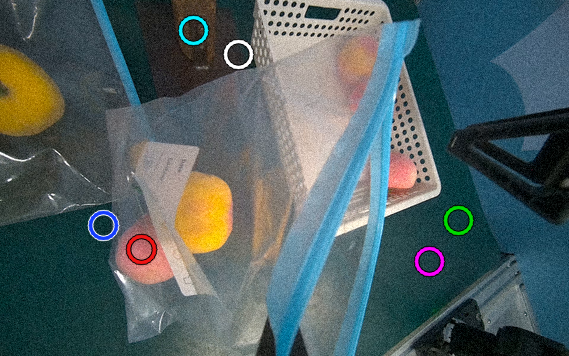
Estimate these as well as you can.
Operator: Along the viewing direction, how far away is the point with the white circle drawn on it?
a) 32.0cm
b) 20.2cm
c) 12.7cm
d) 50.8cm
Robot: a
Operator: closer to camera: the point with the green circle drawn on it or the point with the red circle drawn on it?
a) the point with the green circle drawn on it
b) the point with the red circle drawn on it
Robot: b
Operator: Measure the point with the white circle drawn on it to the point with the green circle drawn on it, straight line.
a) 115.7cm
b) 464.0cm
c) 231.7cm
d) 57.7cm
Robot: d
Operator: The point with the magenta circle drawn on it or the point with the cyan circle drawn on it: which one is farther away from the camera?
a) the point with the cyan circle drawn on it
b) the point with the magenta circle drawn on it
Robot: b
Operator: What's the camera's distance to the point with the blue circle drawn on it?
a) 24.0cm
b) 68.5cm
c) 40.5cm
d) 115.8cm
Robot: a
